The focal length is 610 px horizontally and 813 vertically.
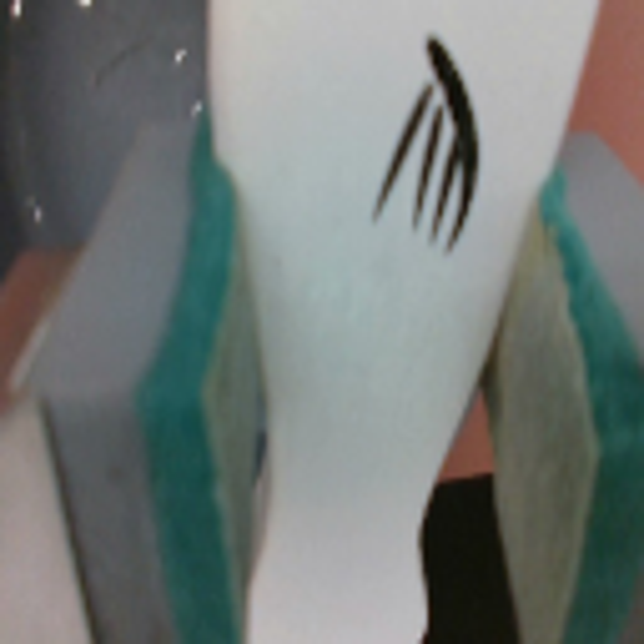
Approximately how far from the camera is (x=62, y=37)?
192 mm

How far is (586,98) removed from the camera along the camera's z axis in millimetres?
144

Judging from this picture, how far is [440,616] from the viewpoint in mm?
225

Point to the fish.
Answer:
(379, 279)

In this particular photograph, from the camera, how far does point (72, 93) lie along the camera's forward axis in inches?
7.73

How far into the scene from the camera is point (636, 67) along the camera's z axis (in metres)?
0.143
